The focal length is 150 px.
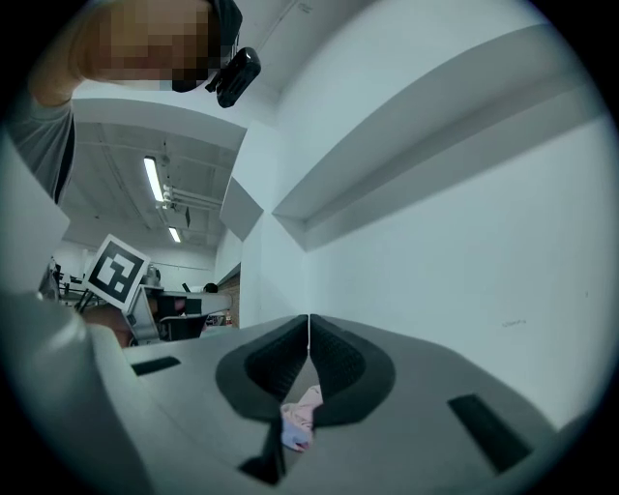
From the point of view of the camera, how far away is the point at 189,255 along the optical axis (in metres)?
4.021

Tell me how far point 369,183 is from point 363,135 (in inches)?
5.44

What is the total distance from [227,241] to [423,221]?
216.5cm

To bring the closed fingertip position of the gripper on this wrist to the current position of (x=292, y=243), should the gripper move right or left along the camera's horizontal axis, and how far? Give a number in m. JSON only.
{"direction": "left", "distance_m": 0.070}

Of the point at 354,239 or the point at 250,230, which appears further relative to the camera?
the point at 250,230

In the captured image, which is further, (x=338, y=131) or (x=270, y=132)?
(x=270, y=132)

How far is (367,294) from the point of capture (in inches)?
14.28

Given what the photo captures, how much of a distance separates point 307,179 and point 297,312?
1.526ft

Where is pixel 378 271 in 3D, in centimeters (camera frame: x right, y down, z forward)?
(17.0, 6.1, 34.9)

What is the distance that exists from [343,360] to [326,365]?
0.024 metres

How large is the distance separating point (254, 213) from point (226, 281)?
7.097 feet

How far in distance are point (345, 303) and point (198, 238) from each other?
16.257ft

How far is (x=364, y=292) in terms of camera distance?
371mm

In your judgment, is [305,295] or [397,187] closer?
[397,187]

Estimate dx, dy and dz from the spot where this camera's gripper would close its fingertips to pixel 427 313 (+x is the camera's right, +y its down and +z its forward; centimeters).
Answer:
(24.5, 8.4, 13.3)

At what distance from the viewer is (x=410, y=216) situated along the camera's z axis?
30.0 centimetres

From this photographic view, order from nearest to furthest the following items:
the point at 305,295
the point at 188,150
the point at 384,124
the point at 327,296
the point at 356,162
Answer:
the point at 384,124 < the point at 356,162 < the point at 327,296 < the point at 305,295 < the point at 188,150

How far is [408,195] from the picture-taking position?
0.307 meters

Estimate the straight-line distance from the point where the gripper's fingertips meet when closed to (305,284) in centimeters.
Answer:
47.4

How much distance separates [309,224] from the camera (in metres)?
0.619

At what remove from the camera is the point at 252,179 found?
57.5 cm

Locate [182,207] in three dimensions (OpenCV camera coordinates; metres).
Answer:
(-2.809, -0.869, 2.522)

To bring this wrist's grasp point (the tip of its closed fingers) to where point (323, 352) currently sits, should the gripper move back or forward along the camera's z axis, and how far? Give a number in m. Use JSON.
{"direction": "back", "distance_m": 0.020}

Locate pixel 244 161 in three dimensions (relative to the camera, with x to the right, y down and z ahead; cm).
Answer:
(-30.3, -38.5, 57.2)

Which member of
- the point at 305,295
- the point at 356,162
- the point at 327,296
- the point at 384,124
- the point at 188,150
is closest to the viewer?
the point at 384,124

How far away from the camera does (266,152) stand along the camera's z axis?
0.667 meters

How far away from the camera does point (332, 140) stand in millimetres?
327
